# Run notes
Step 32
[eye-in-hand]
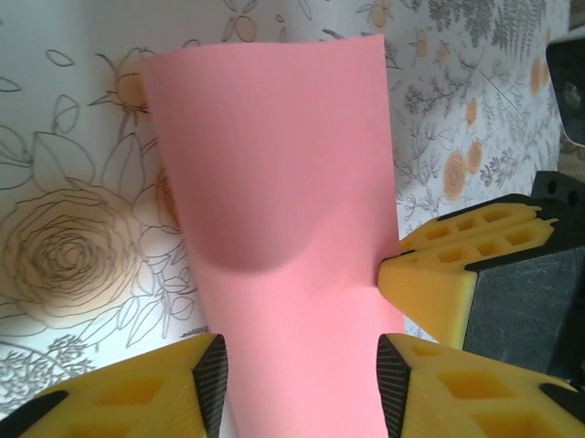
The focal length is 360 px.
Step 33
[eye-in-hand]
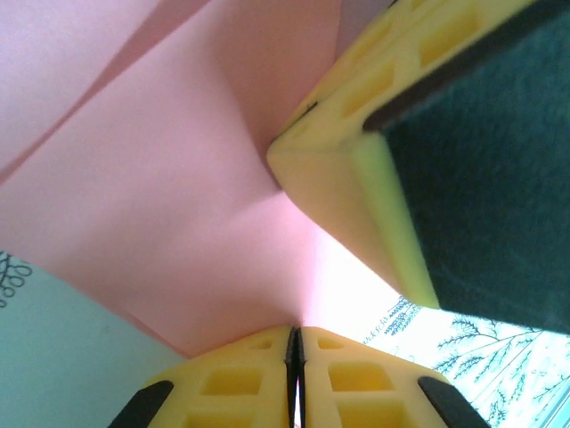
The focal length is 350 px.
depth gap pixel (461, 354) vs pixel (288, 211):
53 mm
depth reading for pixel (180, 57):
64 mm
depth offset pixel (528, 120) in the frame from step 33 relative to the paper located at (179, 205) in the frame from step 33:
-40 mm
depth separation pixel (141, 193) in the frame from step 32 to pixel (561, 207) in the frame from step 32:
24 mm
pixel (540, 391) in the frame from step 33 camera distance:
185 mm
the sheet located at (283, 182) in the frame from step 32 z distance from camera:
113 mm
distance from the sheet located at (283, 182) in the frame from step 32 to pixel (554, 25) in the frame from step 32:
477 mm
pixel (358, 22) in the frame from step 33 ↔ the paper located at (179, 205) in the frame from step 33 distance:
58 mm
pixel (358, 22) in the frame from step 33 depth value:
80 mm
